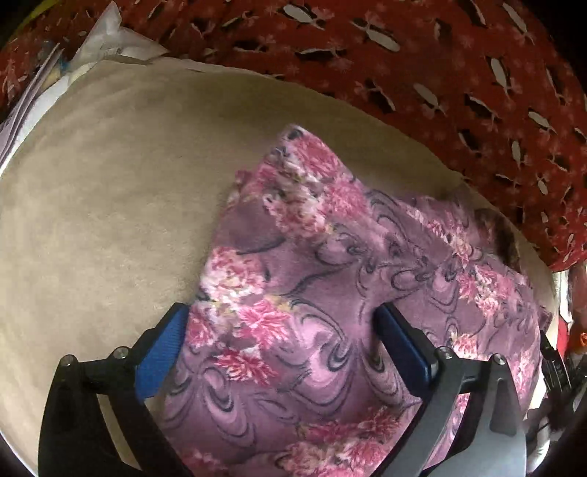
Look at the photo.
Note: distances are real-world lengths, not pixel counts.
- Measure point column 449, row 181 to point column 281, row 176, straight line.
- around 16.4 cm
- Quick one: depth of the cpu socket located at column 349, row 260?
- not in view
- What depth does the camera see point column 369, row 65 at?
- around 15.9 cm
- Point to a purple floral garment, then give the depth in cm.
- column 301, row 279, 9.3 cm
